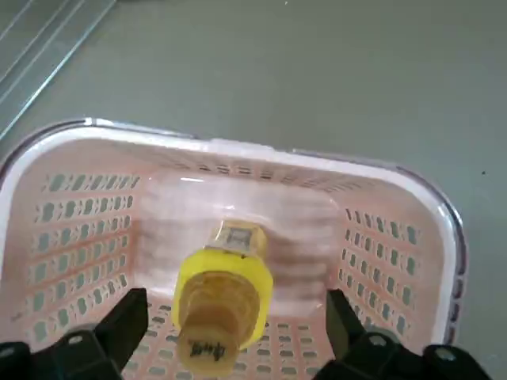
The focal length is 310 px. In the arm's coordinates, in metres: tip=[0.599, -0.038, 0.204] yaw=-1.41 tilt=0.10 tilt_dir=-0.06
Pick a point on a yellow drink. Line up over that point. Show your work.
Yellow drink: at (223, 297)
Spot straight below the gripper: (240, 281)
Error right in the picture ≈ -0.009 m
Error up in the picture ≈ -0.005 m
Picture right, in the arm's axes = (cos(yaw), sin(yaw)) = (cos(-1.41), sin(-1.41)) = (0.160, -0.987)
Picture up, in the arm's axes = (-sin(yaw), cos(yaw)) = (0.987, 0.160)
Move = error right × picture right + error up × picture up = -0.009 × (0.160, -0.987) + (-0.005) × (0.987, 0.160) = (-0.006, 0.008) m
Target = tip + move = (0.599, -0.038) + (-0.006, 0.008) = (0.593, -0.030) m
Length of the move = √((-0.006)² + 0.008²) = 0.010 m
Lined up to begin with (within 0.02 m)? 0.010 < 0.02, so yes
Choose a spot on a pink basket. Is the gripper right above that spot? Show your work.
Pink basket: at (396, 238)
Spot straight below the gripper: (240, 281)
Error right in the picture ≈ 0.118 m
Error up in the picture ≈ 0.013 m
Picture right, in the arm's axes = (cos(yaw), sin(yaw)) = (cos(-1.41), sin(-1.41)) = (0.160, -0.987)
Picture up, in the arm's axes = (-sin(yaw), cos(yaw)) = (0.987, 0.160)
Move = error right × picture right + error up × picture up = 0.118 × (0.160, -0.987) + 0.013 × (0.987, 0.160) = (0.032, -0.114) m
Target = tip + move = (0.599, -0.038) + (0.032, -0.114) = (0.631, -0.152) m
Length of the move = √(0.032² + (-0.114)²) = 0.118 m
Lined up (within 0.02 m)? 0.118 ≥ 0.02, so no
